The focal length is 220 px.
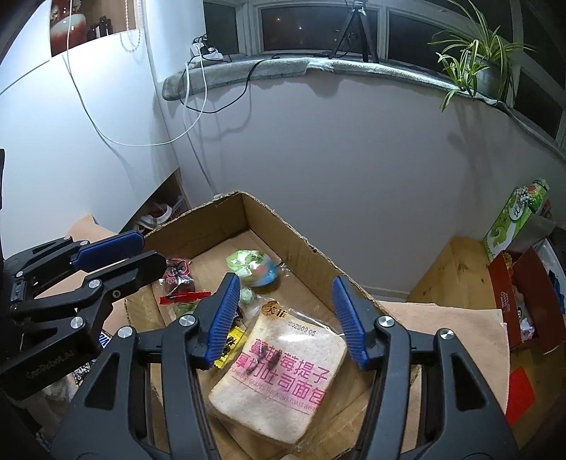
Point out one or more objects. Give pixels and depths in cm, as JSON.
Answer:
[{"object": "cardboard box", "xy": [301, 244], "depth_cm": 20.2}]

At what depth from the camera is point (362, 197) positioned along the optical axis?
0.577 m

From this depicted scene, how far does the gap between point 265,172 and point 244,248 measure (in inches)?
15.52

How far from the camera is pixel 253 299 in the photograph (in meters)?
0.214

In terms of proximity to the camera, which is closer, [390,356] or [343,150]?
[390,356]

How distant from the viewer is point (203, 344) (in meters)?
0.066

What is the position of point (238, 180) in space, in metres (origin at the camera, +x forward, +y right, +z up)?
(0.664, -0.145, 0.133)

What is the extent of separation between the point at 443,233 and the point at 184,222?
71.4 centimetres

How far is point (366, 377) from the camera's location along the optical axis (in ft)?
0.498

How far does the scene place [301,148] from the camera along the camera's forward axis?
532mm

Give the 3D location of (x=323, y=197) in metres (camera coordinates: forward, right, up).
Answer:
(0.616, 0.110, 0.074)

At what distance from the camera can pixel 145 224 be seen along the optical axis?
2.213 feet

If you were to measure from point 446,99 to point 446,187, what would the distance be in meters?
0.279

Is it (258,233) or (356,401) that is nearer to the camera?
(356,401)

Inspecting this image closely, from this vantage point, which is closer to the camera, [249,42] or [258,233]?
[258,233]

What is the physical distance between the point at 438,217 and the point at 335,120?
417mm

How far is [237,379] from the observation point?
5.24 inches

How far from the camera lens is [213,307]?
0.084 meters
